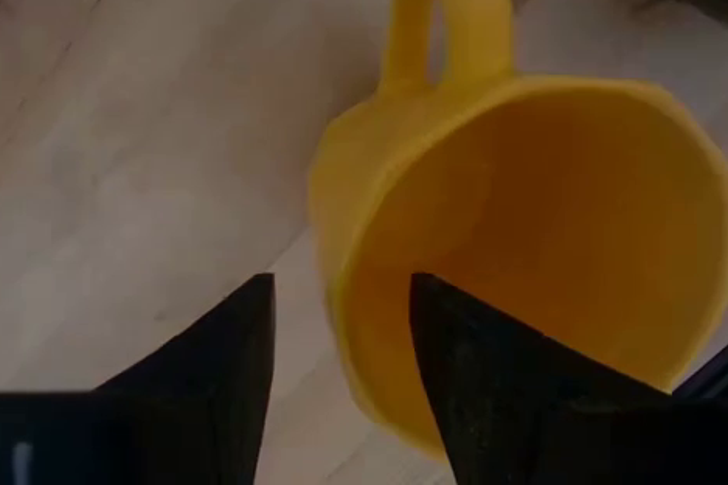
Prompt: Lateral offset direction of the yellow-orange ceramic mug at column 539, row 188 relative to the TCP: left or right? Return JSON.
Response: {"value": "right"}

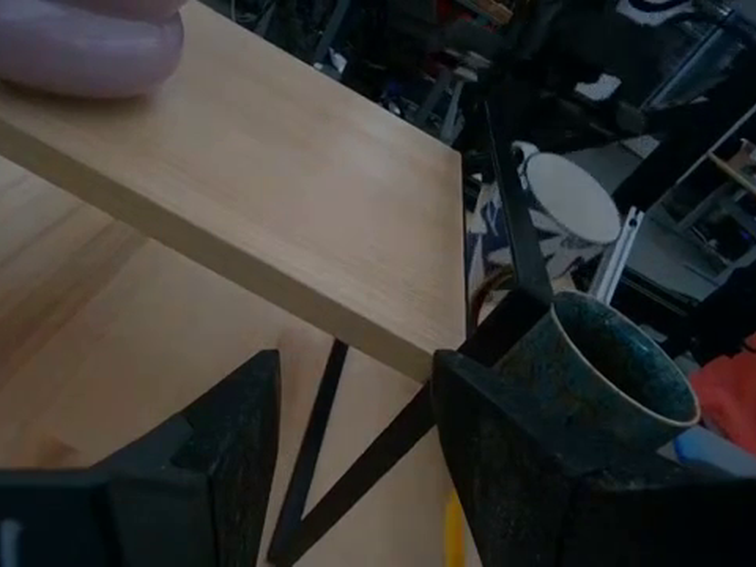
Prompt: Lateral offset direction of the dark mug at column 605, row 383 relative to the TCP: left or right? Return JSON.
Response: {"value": "right"}

